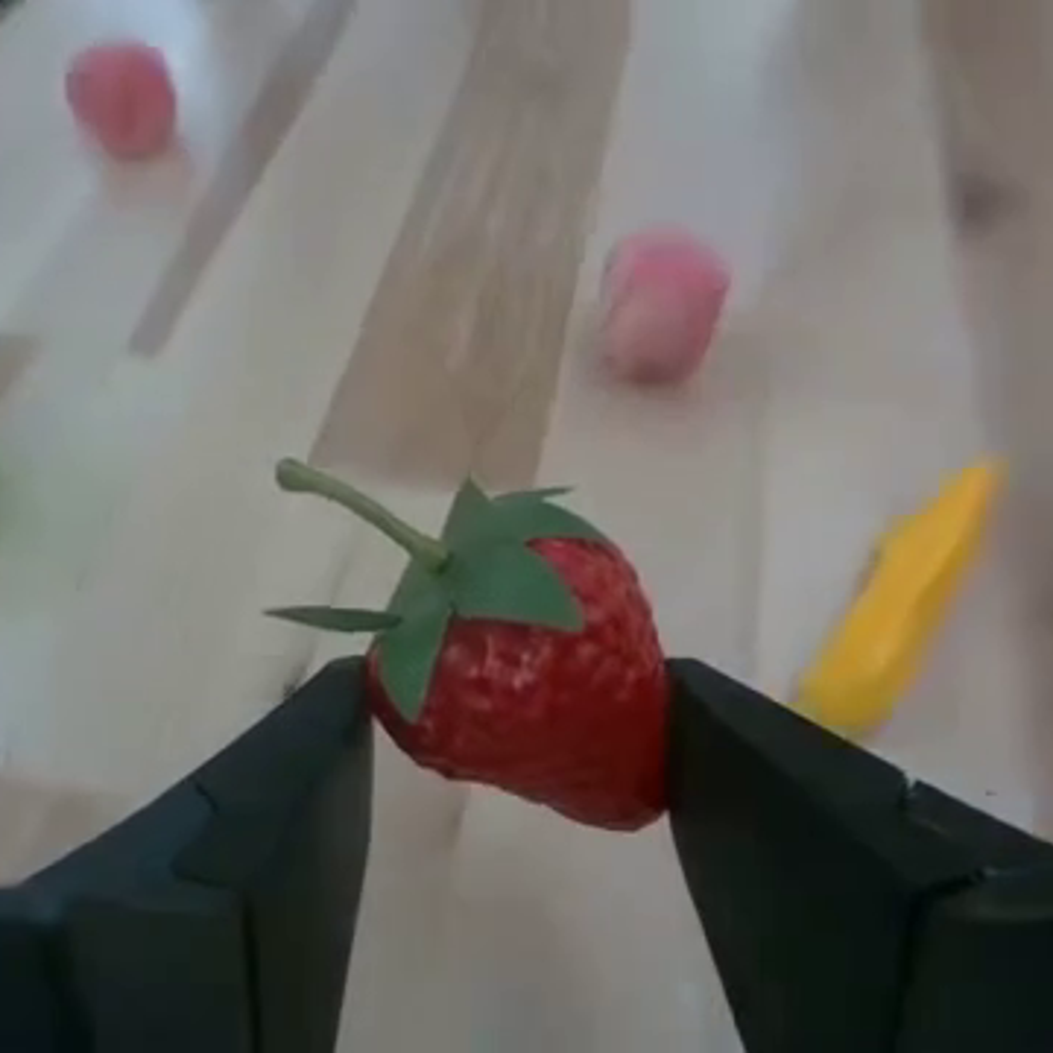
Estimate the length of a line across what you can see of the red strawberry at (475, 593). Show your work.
Real size ≈ 3.3 cm
Edges: (455, 780), (487, 492)
Apparent size = √((487 − 455)² + (780 − 492)²) = 290 px
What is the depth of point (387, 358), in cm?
21.2
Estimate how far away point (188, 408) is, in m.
0.205
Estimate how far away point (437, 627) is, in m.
0.097
